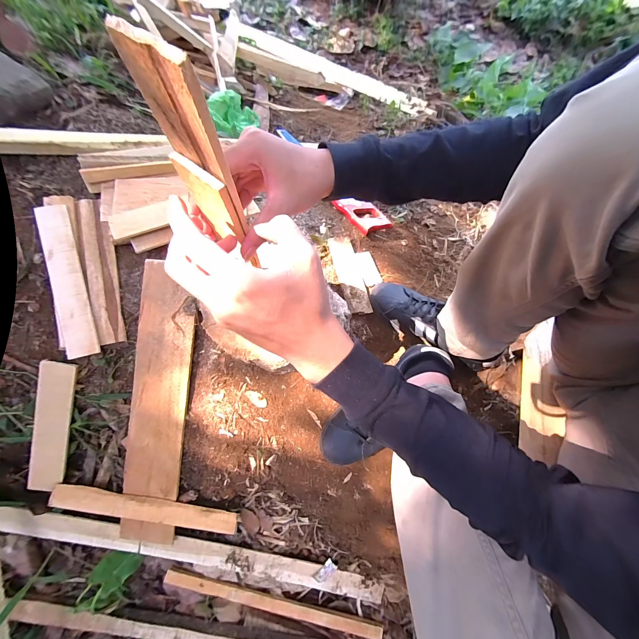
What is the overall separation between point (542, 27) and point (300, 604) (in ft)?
8.191

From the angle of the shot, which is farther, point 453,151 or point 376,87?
point 376,87

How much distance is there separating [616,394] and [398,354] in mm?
311

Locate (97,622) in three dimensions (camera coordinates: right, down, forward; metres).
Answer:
(-0.442, 0.604, 0.557)

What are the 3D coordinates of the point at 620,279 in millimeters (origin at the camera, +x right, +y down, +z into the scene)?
(212, -28, 196)

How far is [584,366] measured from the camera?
346mm

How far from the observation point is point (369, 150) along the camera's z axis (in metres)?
0.282

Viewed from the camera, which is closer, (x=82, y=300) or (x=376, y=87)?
(x=82, y=300)

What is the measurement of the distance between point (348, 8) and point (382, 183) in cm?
191.9

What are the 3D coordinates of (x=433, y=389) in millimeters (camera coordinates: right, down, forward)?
(166, 102, 406)

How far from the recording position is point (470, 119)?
99.5 cm

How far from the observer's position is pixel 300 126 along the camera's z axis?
0.918 metres

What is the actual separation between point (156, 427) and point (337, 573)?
46.4 cm

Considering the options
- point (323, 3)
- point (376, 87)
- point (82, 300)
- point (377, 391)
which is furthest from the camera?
point (323, 3)

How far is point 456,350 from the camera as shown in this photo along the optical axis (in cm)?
48.7

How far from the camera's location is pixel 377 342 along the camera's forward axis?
0.572 meters

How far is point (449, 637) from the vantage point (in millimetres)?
248

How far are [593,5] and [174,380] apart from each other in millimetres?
2457

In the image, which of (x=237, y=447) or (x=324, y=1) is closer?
(x=237, y=447)

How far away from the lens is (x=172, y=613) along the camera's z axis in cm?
58.0

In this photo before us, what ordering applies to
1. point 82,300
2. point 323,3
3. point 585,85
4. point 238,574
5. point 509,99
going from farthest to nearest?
point 323,3 → point 509,99 → point 238,574 → point 82,300 → point 585,85

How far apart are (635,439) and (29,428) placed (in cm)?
92.0

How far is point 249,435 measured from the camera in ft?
1.719
